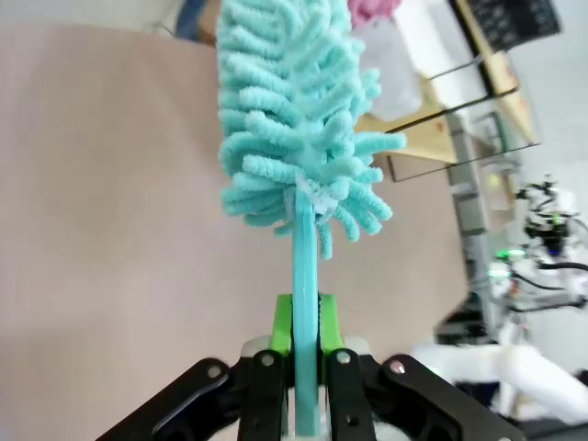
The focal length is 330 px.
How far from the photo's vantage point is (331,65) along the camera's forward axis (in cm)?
13.0

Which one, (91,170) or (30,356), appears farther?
(91,170)

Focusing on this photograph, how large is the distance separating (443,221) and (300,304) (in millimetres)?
994

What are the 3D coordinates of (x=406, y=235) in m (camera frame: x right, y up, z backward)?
(0.262, 0.000, -0.790)

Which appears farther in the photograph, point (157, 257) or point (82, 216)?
point (157, 257)

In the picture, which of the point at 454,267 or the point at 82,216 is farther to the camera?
the point at 454,267

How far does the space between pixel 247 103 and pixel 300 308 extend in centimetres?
8.3

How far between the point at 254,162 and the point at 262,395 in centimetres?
8.1

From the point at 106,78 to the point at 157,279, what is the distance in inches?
10.26

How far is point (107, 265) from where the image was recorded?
12.38 inches

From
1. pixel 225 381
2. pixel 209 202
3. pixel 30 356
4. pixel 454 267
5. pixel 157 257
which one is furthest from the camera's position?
pixel 454 267

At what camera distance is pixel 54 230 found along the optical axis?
277mm

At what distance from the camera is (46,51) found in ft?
0.895

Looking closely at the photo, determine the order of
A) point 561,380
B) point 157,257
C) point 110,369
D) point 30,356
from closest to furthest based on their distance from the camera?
point 30,356 → point 110,369 → point 157,257 → point 561,380

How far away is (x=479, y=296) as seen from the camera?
2187 millimetres

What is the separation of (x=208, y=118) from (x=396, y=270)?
0.517 m

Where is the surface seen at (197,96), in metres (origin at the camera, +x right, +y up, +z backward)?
(-0.147, 0.199, -0.432)

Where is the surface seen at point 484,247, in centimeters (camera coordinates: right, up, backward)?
(130.3, -8.5, -210.3)

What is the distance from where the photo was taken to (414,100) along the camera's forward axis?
375mm

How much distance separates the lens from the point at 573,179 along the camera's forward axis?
2.510 m

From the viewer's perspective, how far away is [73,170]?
0.299 meters

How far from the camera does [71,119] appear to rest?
11.80 inches

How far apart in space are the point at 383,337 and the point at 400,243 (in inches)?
9.12
